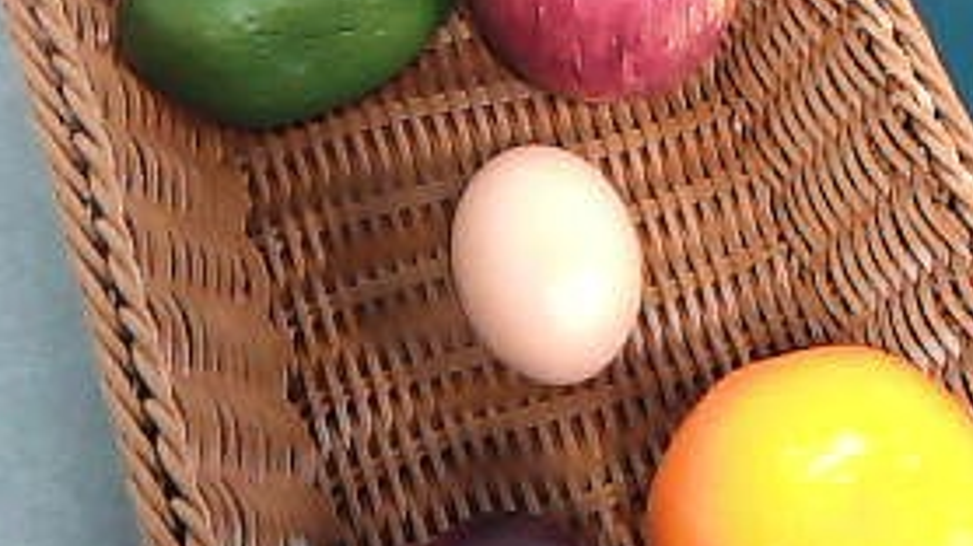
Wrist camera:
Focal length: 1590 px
The depth at the egg is 14 inches.
